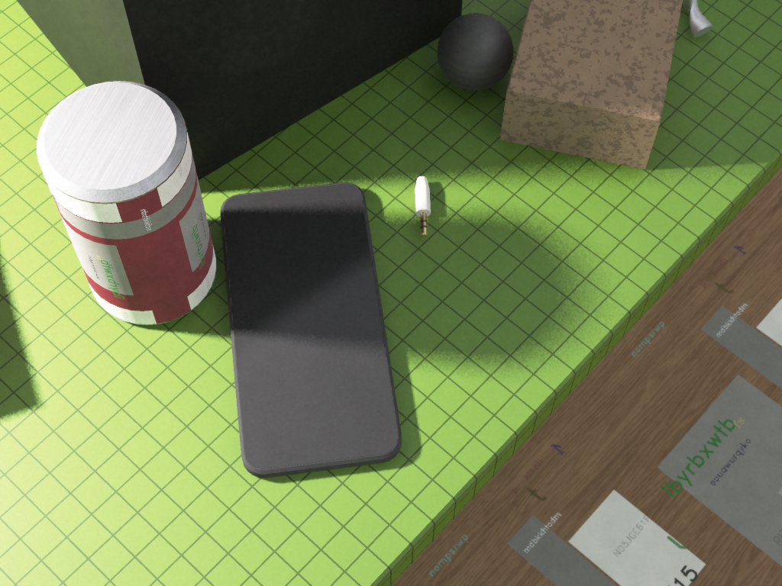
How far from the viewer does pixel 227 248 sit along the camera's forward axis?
65.7cm

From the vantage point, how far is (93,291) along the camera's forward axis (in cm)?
63.4

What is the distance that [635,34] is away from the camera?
2.232 ft

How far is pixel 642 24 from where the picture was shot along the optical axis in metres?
0.684

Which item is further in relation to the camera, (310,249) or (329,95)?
(329,95)

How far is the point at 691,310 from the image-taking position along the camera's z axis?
4.775 feet

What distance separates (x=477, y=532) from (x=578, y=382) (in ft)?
2.297

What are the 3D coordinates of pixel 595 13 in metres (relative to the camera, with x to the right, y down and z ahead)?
(0.112, -0.153, 0.687)

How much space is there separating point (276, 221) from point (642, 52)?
217mm

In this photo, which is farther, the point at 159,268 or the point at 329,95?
the point at 329,95

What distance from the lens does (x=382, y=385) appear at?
61.9 centimetres

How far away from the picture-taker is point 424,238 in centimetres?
67.0

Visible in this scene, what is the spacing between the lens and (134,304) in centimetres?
62.0

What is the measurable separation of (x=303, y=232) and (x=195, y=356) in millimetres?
87

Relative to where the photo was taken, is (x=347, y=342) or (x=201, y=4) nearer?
(x=201, y=4)

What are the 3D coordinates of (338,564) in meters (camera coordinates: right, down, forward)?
(-0.024, 0.126, 0.584)

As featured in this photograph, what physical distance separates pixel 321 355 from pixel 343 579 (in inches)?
4.42
